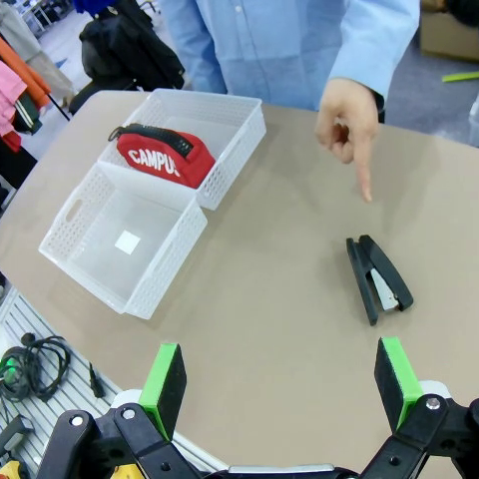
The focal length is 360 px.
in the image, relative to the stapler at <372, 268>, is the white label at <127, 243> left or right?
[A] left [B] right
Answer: [A] left
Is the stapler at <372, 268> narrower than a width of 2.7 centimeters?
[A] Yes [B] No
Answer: [B] No
